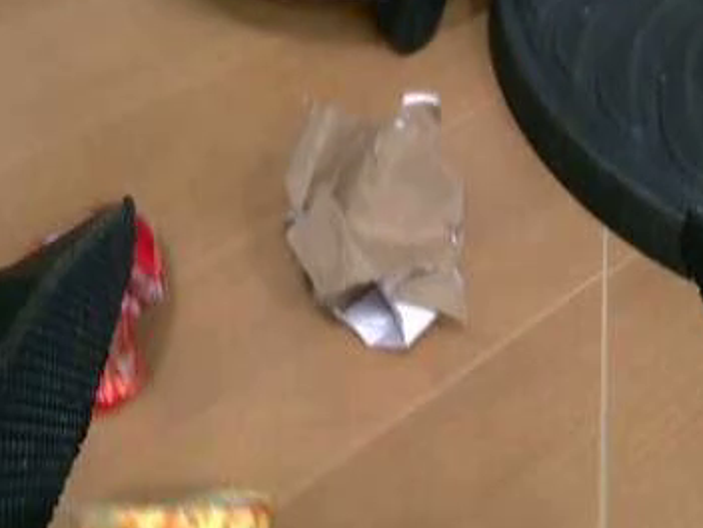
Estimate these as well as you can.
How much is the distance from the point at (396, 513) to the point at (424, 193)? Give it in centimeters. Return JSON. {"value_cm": 14.2}
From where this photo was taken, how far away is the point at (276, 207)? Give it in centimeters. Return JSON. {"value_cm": 46.8}
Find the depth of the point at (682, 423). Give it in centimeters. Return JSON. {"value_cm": 39.0}
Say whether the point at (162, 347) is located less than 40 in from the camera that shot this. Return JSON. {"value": true}
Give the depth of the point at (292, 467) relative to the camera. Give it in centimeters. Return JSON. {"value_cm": 37.7}
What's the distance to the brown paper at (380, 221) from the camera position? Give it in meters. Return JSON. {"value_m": 0.390}
